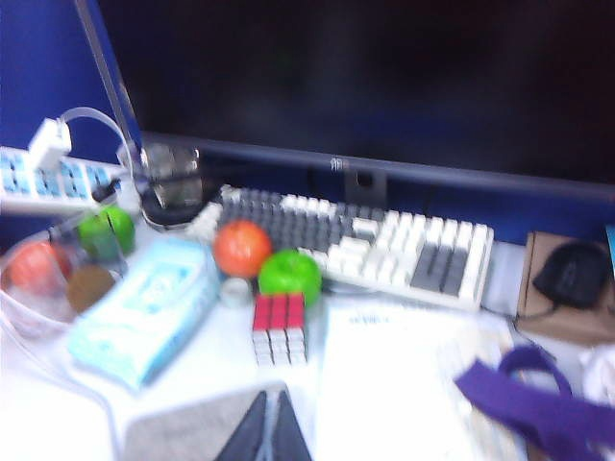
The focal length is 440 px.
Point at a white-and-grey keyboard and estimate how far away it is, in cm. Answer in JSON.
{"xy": [415, 256], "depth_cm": 57.0}
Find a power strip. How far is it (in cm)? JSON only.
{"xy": [61, 191], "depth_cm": 68.3}
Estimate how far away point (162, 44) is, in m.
0.525
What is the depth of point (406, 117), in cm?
45.6
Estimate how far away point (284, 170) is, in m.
0.730
